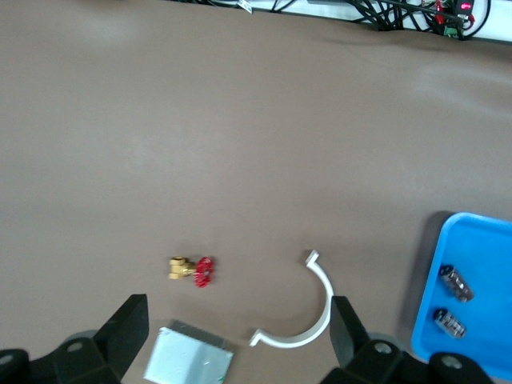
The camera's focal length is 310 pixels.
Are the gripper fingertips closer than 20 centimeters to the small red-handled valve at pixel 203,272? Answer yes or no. no
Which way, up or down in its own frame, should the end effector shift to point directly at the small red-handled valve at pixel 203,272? down
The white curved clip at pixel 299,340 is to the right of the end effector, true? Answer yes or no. yes
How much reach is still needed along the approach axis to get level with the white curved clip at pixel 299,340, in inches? 14.2
